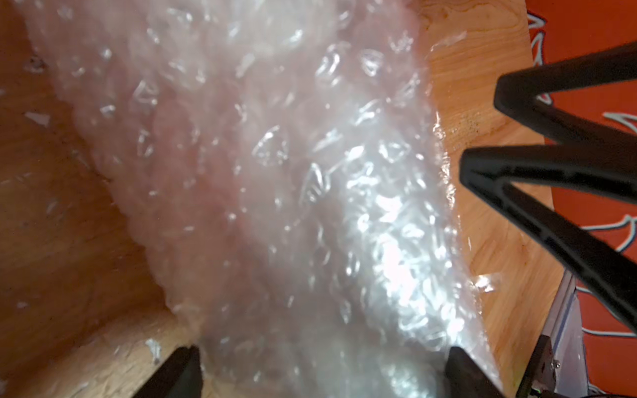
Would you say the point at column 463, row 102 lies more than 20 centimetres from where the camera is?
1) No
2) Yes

2

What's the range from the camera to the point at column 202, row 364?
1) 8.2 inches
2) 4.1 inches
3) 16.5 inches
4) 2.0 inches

2

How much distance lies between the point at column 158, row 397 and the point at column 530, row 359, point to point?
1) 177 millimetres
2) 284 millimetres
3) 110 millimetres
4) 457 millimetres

4

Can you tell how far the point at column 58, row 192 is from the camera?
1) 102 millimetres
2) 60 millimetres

1

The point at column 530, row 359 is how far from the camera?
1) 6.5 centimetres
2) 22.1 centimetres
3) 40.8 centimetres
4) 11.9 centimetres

3

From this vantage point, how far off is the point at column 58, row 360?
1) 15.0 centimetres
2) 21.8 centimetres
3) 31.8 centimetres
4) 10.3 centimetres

4

